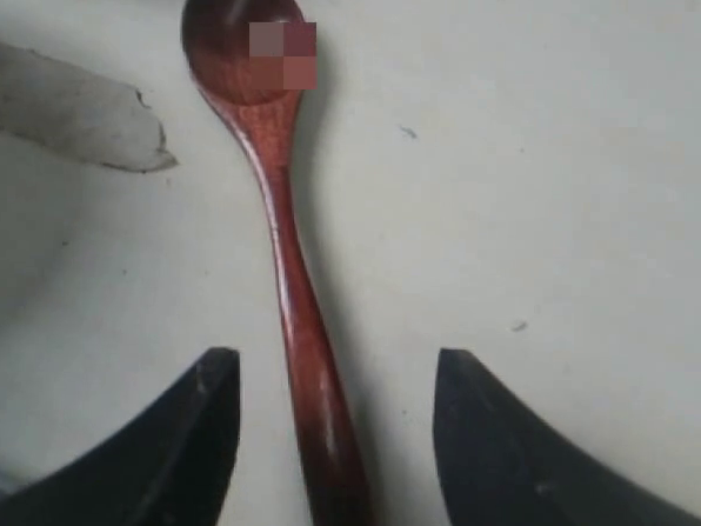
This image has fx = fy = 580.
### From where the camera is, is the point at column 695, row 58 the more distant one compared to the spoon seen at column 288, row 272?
Yep

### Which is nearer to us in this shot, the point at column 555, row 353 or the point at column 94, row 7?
The point at column 555, row 353

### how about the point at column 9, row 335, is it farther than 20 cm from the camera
Nope

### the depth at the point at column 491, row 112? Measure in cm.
19.6 cm

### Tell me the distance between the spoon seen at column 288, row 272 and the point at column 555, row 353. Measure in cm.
7.9 cm

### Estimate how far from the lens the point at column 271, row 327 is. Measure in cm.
16.2 cm

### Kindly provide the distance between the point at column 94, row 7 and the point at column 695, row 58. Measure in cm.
21.6 cm

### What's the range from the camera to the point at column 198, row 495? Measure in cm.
9.0 cm

